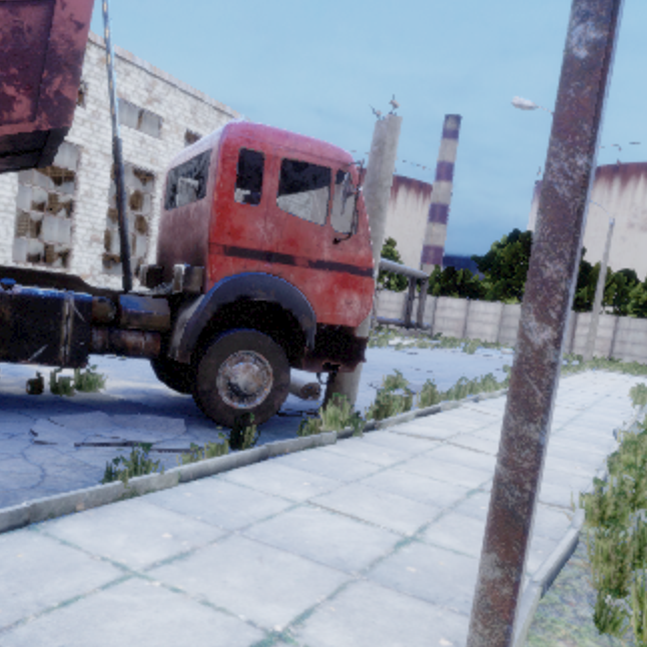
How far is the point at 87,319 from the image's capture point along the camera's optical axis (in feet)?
22.4

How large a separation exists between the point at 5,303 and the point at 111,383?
4111 millimetres

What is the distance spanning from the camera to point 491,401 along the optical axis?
15057 mm

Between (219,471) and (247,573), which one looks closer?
(247,573)

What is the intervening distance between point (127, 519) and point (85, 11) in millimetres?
5166

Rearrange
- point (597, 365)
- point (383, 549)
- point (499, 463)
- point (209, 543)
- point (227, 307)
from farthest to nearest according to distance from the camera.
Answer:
point (597, 365)
point (227, 307)
point (383, 549)
point (209, 543)
point (499, 463)

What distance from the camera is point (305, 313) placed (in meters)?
8.09

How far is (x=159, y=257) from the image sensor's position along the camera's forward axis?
9849 mm

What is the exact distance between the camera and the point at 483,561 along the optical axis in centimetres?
123

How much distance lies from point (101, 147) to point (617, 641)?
91.9 feet

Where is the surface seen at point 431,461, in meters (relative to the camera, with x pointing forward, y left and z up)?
(7.83, -1.31, -1.72)

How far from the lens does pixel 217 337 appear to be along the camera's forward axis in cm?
778

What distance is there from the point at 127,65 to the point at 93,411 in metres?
24.8

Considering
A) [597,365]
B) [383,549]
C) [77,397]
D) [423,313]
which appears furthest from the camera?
[423,313]

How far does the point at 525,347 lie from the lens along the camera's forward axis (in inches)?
47.6

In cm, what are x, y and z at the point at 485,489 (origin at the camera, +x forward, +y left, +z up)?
(677, -170, -179)

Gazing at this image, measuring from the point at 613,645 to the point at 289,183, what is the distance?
8090 millimetres

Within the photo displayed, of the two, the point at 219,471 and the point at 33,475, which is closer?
the point at 33,475

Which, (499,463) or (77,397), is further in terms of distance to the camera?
(77,397)

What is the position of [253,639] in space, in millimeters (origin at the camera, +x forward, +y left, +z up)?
(3145, 362, -1622)

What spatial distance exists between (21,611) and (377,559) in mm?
2359

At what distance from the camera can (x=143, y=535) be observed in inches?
168

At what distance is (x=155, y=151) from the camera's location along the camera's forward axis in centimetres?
3044
